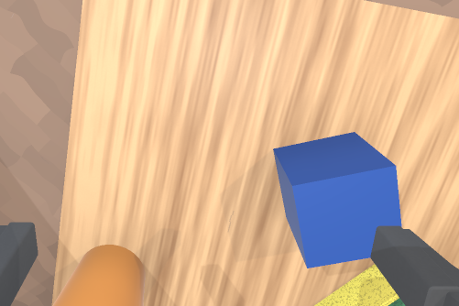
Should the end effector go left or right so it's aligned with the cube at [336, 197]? Right!
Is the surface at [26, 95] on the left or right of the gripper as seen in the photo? From what I can see, left.
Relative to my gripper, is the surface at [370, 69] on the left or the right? From what I can see, right.
